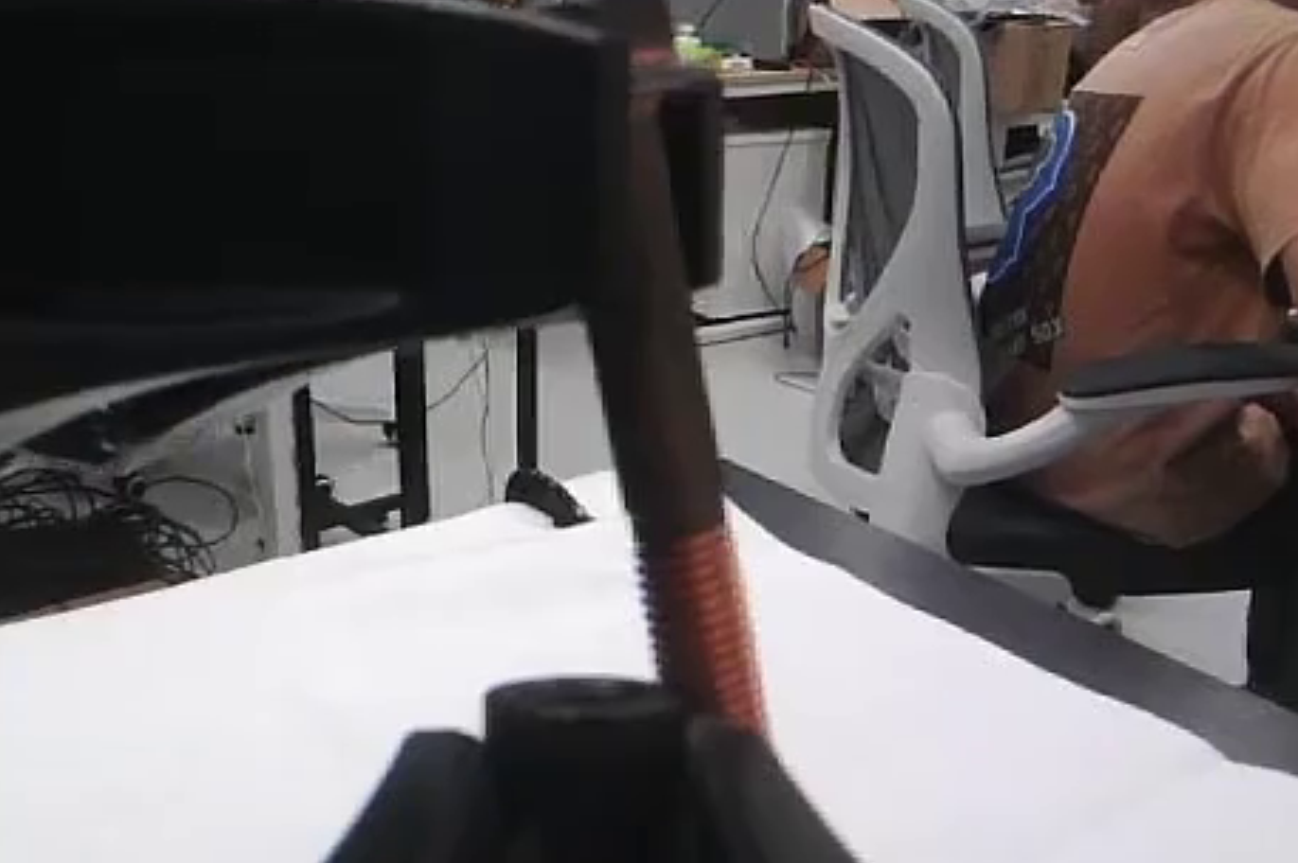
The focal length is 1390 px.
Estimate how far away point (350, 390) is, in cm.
325.0
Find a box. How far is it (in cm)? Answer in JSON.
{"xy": [1029, 52], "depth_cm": 328.6}
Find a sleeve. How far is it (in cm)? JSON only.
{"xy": [1290, 126], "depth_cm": 133.9}
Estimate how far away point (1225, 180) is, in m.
1.392
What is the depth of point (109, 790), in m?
0.556
